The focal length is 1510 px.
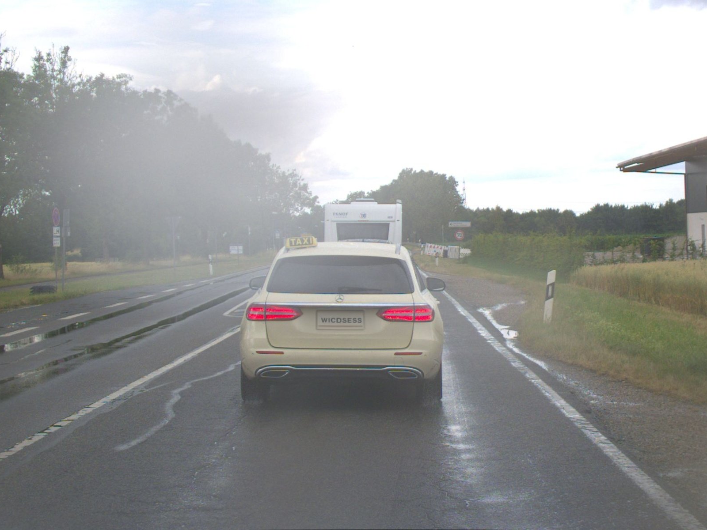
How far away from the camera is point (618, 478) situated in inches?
381

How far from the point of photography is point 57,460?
10262 mm

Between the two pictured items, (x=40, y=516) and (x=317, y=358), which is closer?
(x=40, y=516)

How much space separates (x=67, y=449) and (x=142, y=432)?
3.43 feet

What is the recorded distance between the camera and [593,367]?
1731 centimetres

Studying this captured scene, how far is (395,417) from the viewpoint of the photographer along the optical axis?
1261 cm

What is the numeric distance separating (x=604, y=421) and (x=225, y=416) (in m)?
3.19

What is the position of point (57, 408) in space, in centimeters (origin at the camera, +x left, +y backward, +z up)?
(267, -1372, -129)

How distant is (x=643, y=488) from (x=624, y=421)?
12.5ft

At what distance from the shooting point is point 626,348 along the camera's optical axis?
18.6 metres

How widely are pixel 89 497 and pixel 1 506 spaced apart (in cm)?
54

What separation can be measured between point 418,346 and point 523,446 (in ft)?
6.22

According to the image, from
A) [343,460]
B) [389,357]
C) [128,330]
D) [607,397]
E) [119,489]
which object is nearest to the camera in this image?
[119,489]

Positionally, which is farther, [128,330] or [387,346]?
[128,330]

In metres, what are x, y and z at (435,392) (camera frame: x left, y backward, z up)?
(-0.69, -12.66, -1.06)

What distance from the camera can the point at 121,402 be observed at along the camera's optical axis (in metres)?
13.9

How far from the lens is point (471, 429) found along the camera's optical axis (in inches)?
484

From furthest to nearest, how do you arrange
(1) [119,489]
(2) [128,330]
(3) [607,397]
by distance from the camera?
1. (2) [128,330]
2. (3) [607,397]
3. (1) [119,489]

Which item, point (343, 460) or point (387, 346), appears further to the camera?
point (387, 346)

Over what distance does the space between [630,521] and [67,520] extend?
304 cm

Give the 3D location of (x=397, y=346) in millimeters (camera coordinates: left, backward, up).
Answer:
(-373, -12738, -680)

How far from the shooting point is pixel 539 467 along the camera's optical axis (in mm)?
10095

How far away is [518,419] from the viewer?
40.6 ft
